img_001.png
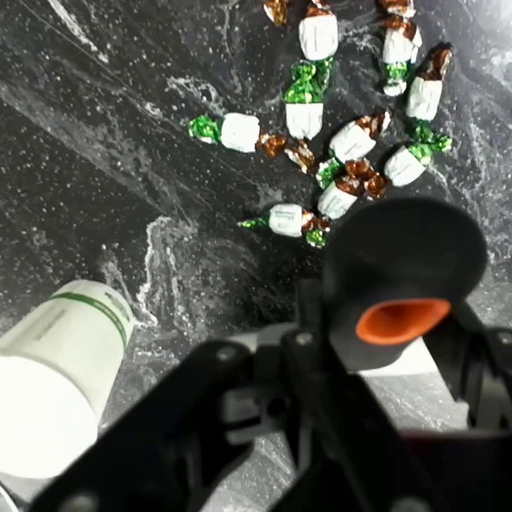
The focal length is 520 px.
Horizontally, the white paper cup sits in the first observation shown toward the left.
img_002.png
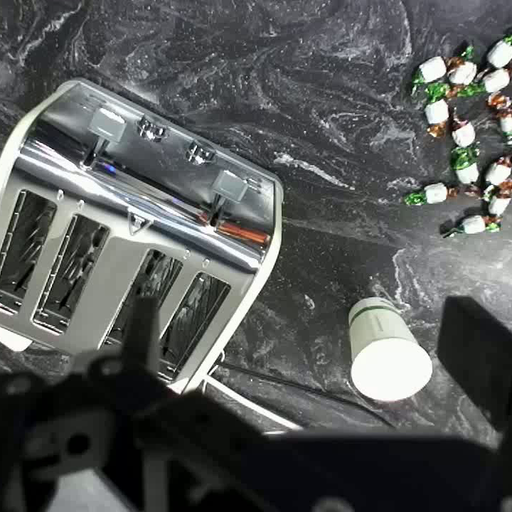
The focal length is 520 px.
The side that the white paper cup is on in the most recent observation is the right.
